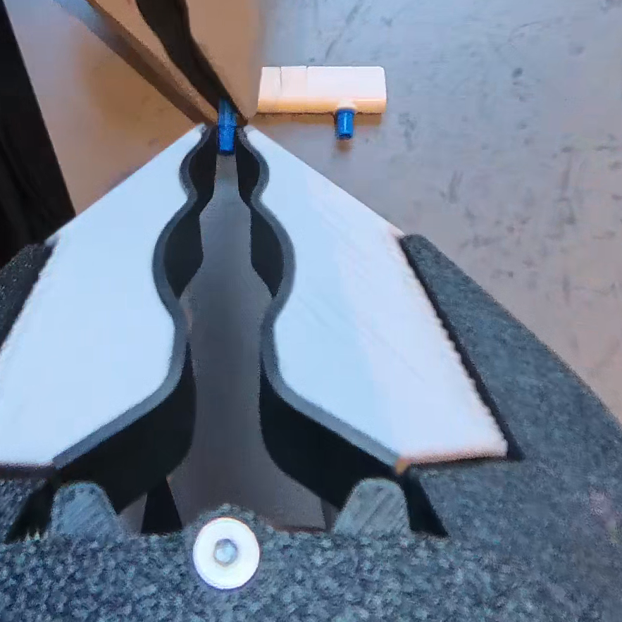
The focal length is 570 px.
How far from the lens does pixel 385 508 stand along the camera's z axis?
0.216 ft

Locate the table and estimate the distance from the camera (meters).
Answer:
(580,172), 0.176 meters

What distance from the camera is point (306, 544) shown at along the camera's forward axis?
0.194ft

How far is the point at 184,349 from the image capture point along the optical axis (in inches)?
3.07

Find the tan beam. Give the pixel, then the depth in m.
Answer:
[322, 90], 0.167 m

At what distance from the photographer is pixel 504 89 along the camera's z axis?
17.7 centimetres

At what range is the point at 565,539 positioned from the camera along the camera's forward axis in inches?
2.64

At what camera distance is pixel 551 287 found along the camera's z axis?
0.567ft
